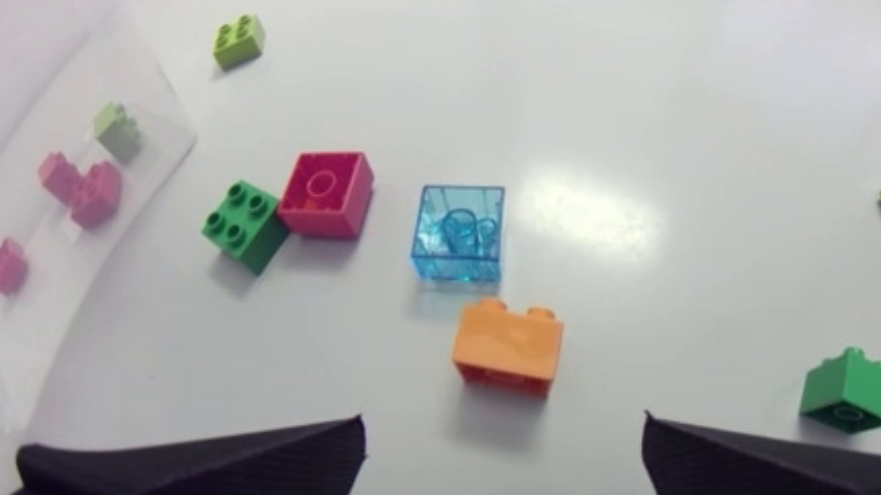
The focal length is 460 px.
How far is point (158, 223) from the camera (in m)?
0.204
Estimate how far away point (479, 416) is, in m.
0.164
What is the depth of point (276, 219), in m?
0.183
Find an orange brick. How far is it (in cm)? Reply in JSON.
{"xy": [505, 344], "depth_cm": 14.0}
